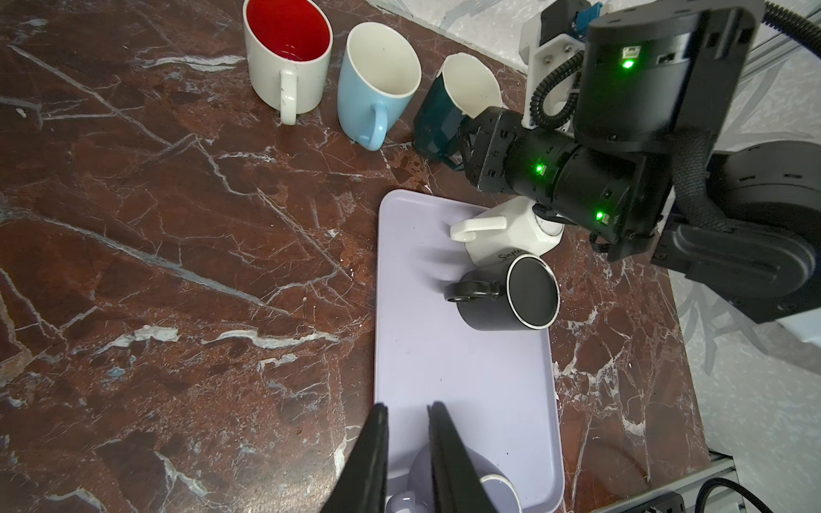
Query: Tell me how far into the scene the upside-down white mug at [511, 234] sits, measured from the camera.
A) 34.5 cm
B) 15.9 cm
Result: A
Query: Should the TCP slide left or right to align with the upside-down white mug at [511, 234]?
A) right
B) left
Result: A
